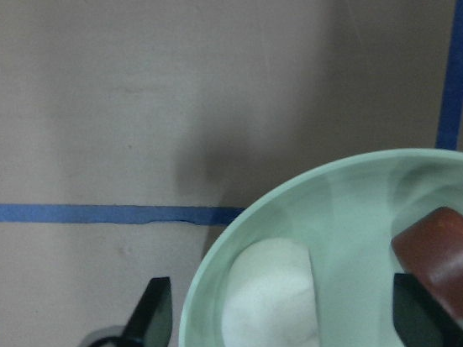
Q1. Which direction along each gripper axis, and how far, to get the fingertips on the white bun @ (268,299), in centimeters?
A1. left by 0.5 cm / down by 0.3 cm / back by 0.4 cm

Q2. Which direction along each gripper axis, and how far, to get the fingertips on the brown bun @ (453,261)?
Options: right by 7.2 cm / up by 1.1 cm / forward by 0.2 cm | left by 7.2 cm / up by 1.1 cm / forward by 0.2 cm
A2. right by 7.2 cm / up by 1.1 cm / forward by 0.2 cm

